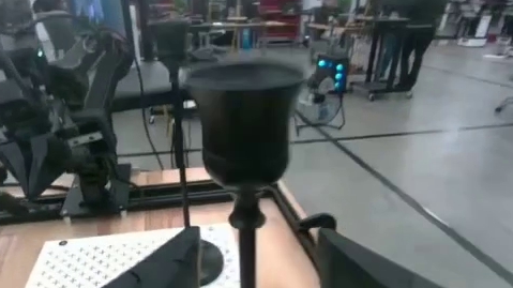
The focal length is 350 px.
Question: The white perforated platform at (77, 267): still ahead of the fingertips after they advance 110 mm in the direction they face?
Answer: yes

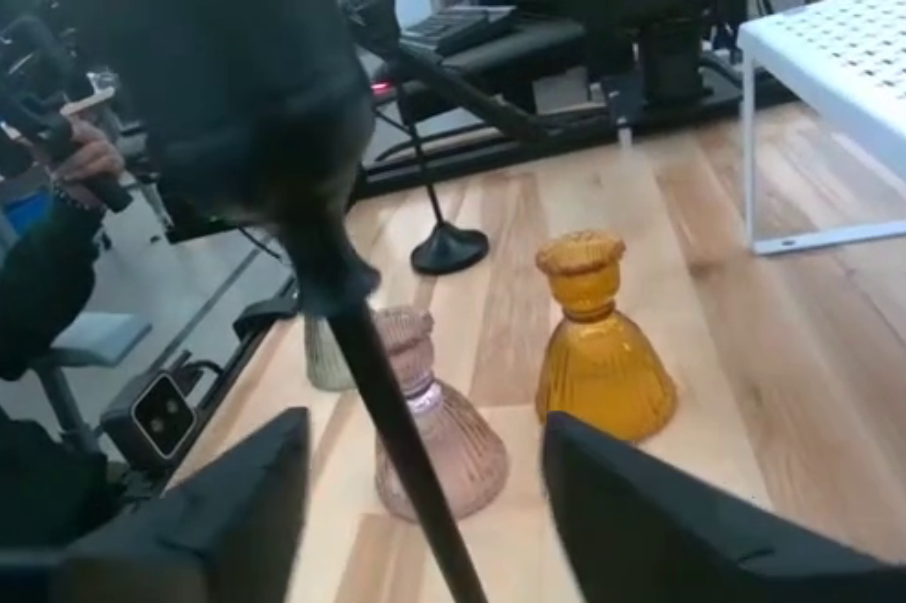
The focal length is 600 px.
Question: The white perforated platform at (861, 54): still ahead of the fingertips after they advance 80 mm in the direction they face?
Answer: yes

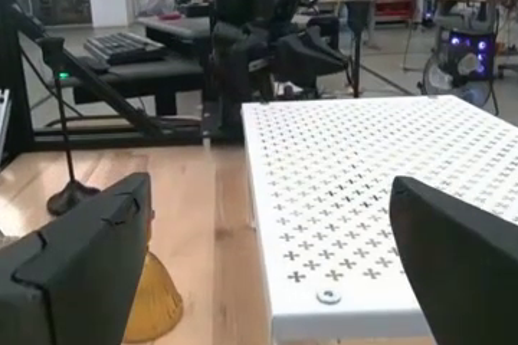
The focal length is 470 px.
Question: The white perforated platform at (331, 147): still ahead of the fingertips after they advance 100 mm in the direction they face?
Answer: yes

